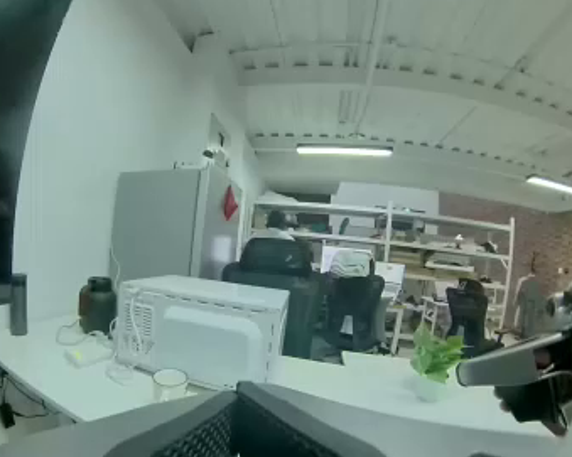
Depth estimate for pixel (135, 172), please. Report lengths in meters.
about 1.150 meters

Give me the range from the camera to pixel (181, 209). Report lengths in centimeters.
about 108.6 centimeters

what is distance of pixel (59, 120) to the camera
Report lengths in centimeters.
about 76.6 centimeters

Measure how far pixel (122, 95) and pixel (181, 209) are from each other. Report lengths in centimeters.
about 74.3 centimeters

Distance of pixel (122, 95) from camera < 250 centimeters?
yes

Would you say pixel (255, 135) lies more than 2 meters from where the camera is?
yes

